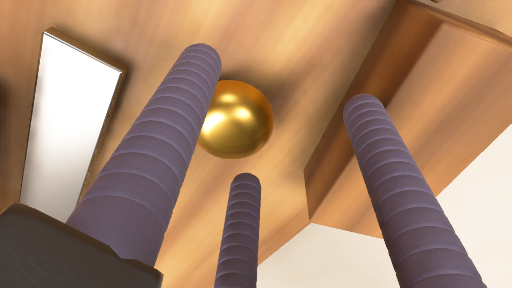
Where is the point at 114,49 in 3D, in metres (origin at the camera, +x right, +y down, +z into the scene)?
(-0.085, -0.056, 0.174)

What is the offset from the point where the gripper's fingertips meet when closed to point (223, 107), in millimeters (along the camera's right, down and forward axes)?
(-24, -8, 18)

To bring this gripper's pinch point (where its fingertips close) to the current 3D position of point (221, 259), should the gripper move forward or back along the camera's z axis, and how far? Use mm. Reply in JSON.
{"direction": "back", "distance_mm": 21}

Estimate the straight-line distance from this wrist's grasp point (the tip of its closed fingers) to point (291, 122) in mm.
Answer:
62

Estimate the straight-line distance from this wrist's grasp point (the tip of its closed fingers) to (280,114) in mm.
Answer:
58

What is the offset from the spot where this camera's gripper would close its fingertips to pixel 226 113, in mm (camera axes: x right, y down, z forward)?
(-23, -5, 19)

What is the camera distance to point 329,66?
0.174m

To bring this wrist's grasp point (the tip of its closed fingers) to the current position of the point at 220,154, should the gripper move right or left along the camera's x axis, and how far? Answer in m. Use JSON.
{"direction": "left", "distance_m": 0.028}

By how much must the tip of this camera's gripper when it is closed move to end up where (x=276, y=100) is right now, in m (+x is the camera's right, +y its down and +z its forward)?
(0.007, -0.016, 0.050)

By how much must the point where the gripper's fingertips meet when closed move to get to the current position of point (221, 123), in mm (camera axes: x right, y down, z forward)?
(-26, 1, 22)

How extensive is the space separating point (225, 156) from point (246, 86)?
4.5 centimetres

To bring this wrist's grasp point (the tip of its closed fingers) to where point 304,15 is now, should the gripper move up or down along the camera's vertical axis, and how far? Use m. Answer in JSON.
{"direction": "up", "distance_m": 0.057}

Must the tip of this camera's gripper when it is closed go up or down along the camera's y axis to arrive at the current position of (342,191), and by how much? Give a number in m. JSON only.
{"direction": "down", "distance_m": 0.040}

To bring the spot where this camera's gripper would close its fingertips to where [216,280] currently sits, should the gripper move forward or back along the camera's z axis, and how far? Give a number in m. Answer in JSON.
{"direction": "back", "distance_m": 0.027}

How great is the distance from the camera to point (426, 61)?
11.9 centimetres

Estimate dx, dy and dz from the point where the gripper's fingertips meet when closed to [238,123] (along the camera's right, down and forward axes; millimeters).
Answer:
(-16, 1, 22)

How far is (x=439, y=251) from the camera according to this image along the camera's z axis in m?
0.065

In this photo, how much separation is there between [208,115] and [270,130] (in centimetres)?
3.8

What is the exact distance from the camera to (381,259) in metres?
0.342
